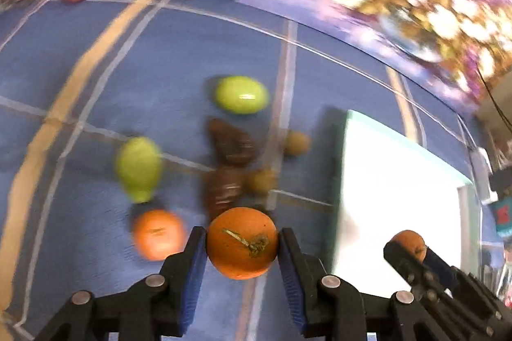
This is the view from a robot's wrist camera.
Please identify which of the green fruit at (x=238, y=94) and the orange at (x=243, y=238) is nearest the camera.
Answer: The orange
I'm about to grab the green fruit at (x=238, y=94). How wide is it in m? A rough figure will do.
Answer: ~0.04 m
